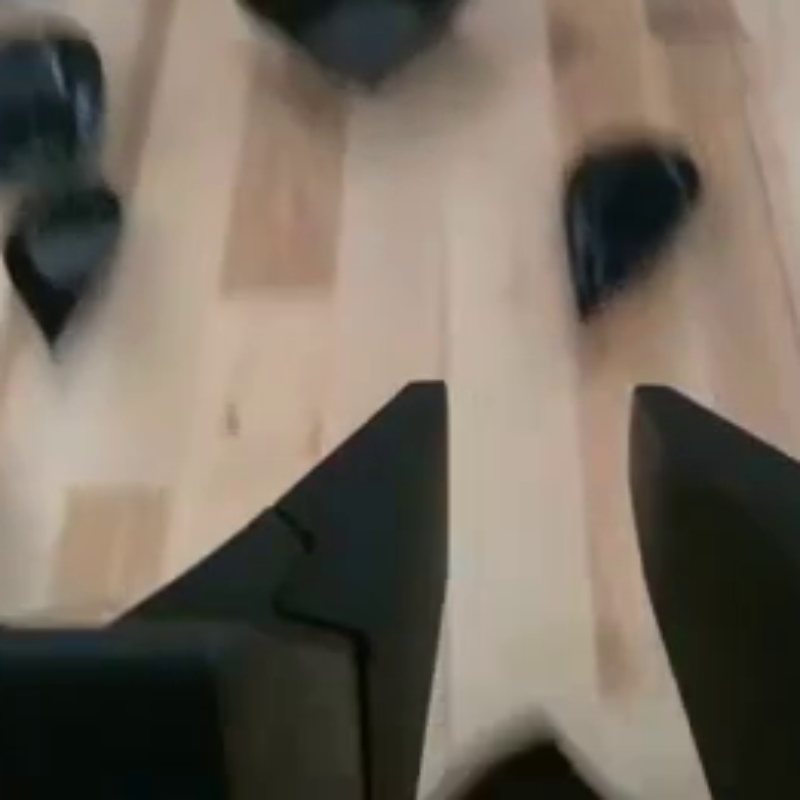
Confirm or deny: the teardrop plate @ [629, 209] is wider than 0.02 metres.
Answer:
yes
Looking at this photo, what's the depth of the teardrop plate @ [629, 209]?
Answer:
0.365 metres
